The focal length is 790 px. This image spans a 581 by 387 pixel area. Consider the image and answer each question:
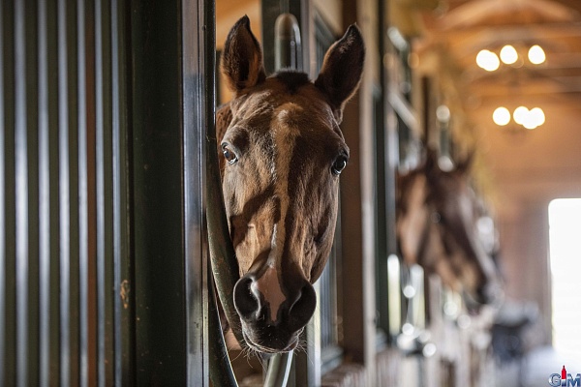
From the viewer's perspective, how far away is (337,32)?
392cm

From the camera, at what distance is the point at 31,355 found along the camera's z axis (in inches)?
61.8

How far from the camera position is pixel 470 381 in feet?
29.7

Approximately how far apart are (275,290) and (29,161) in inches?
24.6

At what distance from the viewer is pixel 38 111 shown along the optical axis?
5.30ft

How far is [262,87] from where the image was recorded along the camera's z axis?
1.67 meters

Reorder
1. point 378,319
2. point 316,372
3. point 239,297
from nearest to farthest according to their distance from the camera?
1. point 239,297
2. point 316,372
3. point 378,319

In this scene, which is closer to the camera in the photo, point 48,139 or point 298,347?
point 48,139

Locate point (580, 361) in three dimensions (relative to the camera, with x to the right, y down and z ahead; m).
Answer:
(0.80, 0.46, 2.19)

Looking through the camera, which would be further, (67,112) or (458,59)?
(458,59)

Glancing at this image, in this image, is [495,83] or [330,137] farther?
[495,83]

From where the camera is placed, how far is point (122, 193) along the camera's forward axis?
1626mm

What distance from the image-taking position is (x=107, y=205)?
5.34ft

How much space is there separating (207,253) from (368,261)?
242 centimetres

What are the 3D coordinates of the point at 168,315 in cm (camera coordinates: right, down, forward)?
(-24, 24, 158)

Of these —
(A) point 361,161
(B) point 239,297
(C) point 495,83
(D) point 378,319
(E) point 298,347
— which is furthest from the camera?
(C) point 495,83

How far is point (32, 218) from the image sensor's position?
5.28 feet

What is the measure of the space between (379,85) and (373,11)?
0.44 metres

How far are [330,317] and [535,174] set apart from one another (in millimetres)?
13615

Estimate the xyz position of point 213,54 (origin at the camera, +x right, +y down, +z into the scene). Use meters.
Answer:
(-0.17, -0.30, 1.71)

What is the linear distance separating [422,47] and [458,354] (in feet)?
10.2

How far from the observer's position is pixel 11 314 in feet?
5.11

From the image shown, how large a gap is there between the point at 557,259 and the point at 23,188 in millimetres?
16183
